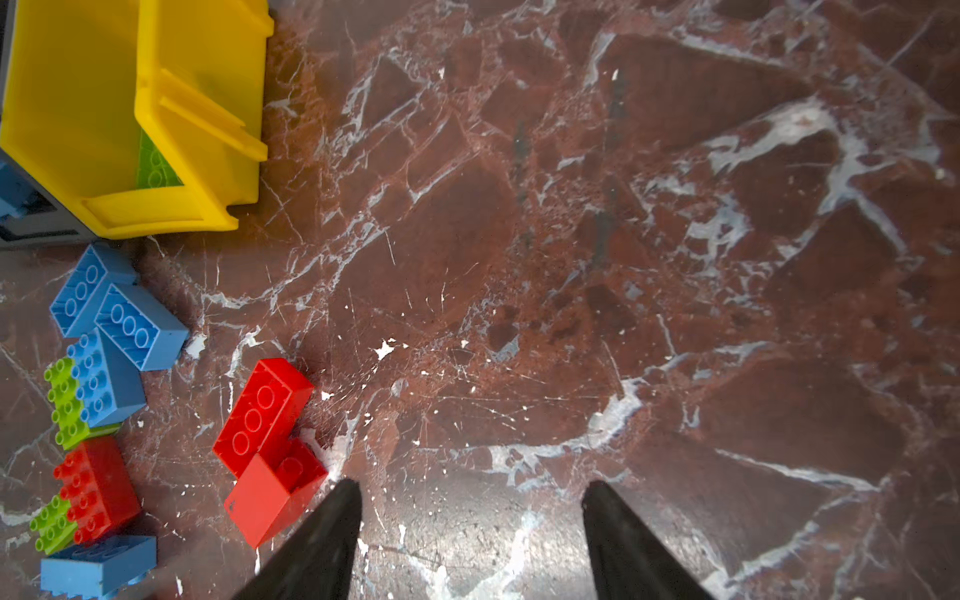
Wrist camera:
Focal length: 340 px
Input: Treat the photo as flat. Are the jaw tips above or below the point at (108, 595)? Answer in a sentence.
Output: In the photo, the jaw tips are above the point at (108, 595).
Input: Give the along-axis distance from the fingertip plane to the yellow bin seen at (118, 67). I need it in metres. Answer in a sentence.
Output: Measured along the approach axis, the fingertips are short of the yellow bin seen at (118, 67) by 0.223 metres.
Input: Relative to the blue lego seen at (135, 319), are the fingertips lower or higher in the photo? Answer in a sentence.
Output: The fingertips are lower in the photo.
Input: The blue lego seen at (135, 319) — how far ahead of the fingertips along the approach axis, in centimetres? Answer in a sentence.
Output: Looking down the gripper's axis, the fingertips are behind the blue lego seen at (135, 319) by 14.7 centimetres.
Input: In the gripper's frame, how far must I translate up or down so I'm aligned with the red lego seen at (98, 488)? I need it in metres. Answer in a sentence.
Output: The up/down move of the end effector in its own frame that lines it up with the red lego seen at (98, 488) is 0.136 metres down.
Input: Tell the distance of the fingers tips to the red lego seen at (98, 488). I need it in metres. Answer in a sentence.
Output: The red lego seen at (98, 488) sits 0.319 metres from the gripper's fingertips.
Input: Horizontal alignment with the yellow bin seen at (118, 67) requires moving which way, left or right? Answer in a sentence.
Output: To center on the yellow bin seen at (118, 67), the arm must translate left.
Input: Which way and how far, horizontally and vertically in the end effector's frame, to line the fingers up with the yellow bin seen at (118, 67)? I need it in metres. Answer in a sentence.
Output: The alignment correction needed for the yellow bin seen at (118, 67) in the gripper's frame is 0.255 metres to the left and 0.120 metres up.
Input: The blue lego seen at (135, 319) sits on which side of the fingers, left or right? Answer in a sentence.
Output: The blue lego seen at (135, 319) is positioned to the gripper's left.
